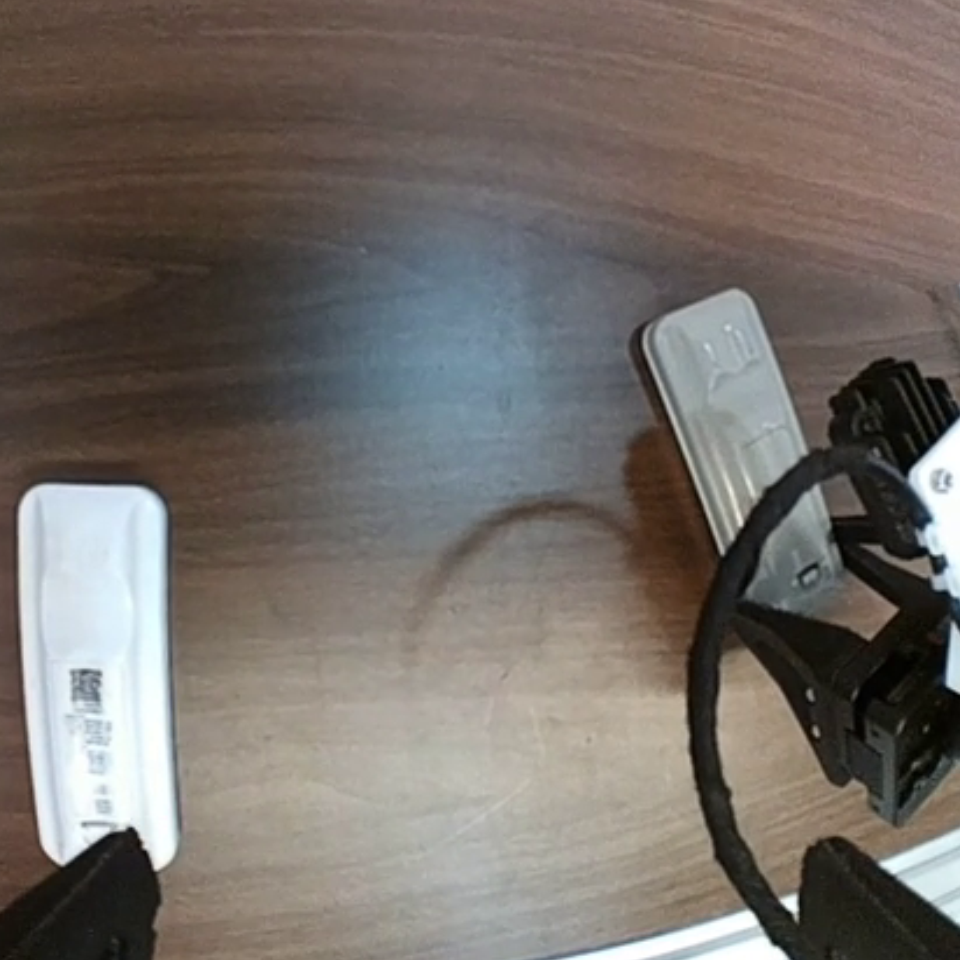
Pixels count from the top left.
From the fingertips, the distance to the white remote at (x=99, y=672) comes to 7 inches.
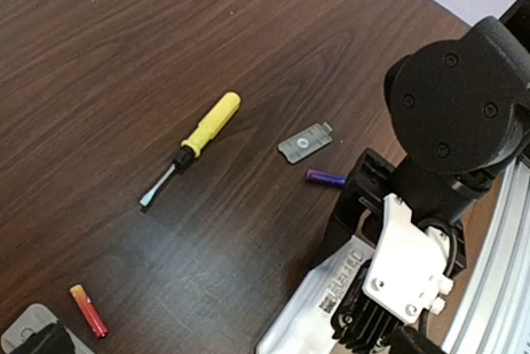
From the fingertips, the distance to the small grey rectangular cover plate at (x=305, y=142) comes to 12 inches.
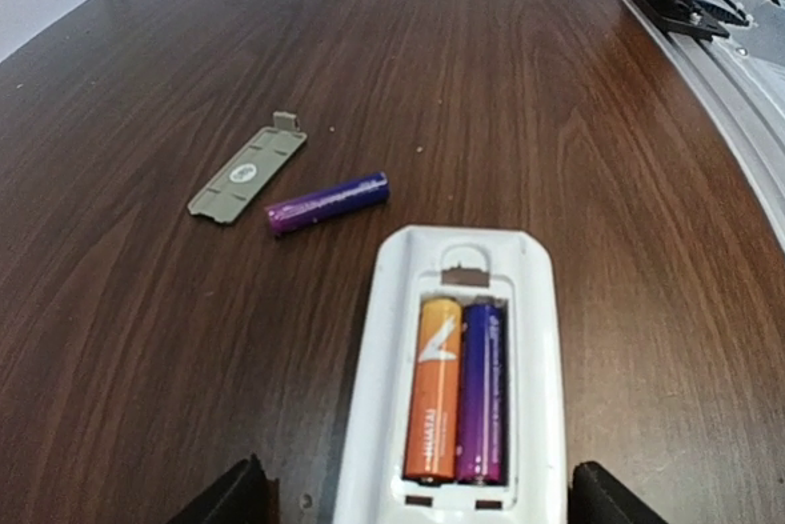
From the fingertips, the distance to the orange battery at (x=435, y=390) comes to 1 inch.
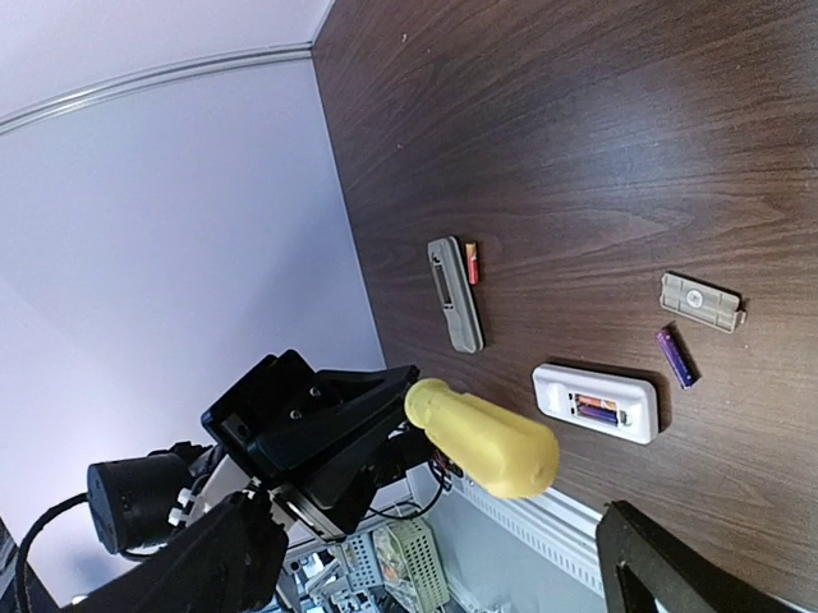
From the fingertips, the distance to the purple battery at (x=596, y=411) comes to 11 inches.
